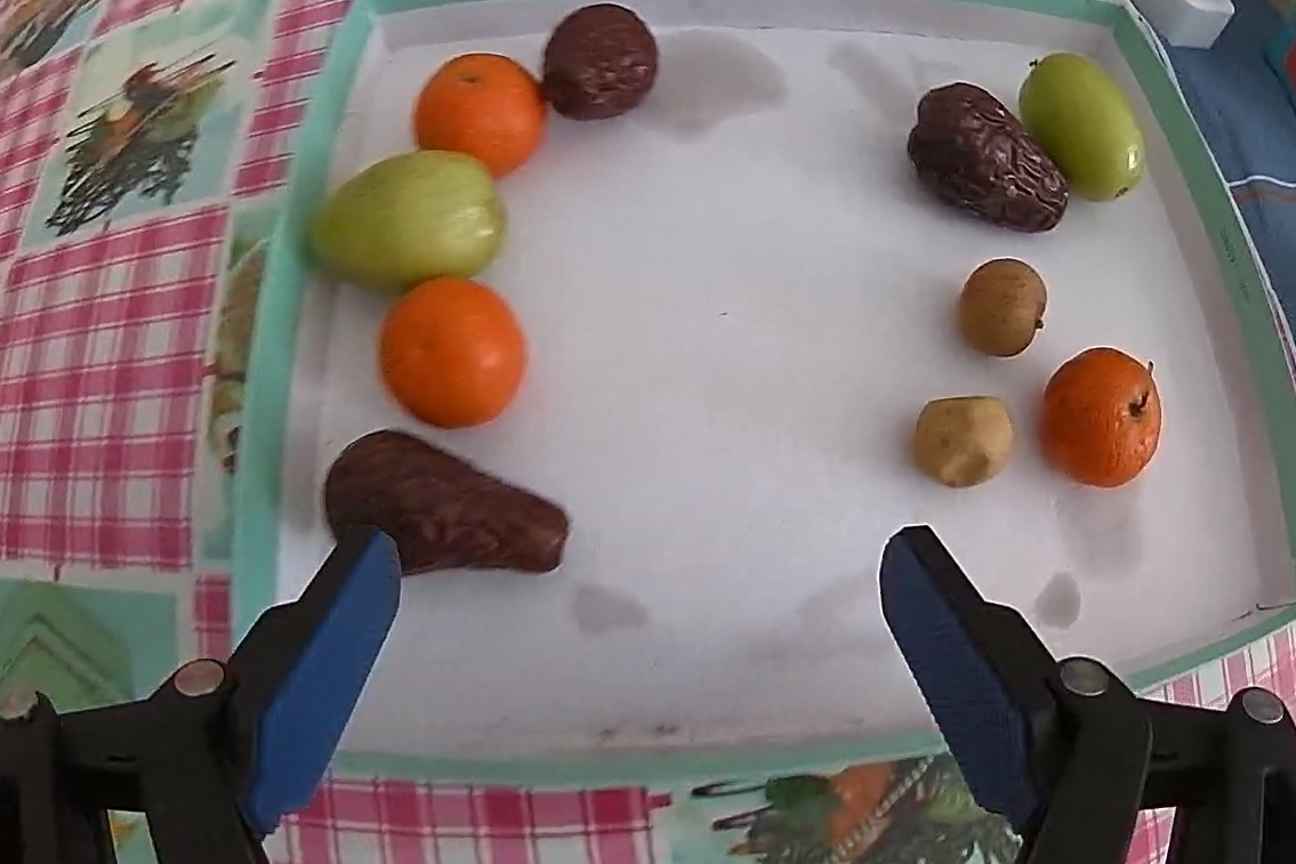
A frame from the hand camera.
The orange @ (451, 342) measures 3.4 centimetres across.
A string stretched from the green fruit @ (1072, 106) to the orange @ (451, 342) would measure 18.8 centimetres.
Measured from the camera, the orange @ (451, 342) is 14.8 centimetres away.
